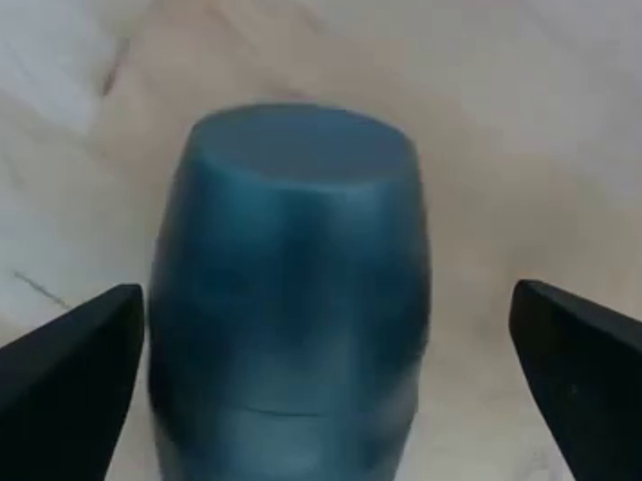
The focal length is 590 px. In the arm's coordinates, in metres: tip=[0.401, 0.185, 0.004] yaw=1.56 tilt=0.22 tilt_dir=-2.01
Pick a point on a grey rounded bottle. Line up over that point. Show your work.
Grey rounded bottle: at (289, 308)
Where the gripper would land: (342, 316)
Error right in the image ≈ -0.004 m
Error up in the image ≈ 0.014 m
Image right, in the arm's axes = (cos(yaw), sin(yaw)) = (cos(1.56), sin(1.56)) = (0.011, 1.000)
Image up, in the arm's axes = (-sin(yaw), cos(yaw)) = (-1.000, 0.011)
Move = error right × image right + error up × image up = -0.004 × (0.011, 1.000) + 0.014 × (-1.000, 0.011) = (-0.014, -0.004) m
Goal = tip + move = (0.401, 0.185) + (-0.014, -0.004) = (0.387, 0.181) m
Length of the move = √((-0.014)² + (-0.004)²) = 0.015 m
Lined up already (within 0.02 m)? 0.015 < 0.02, so yes
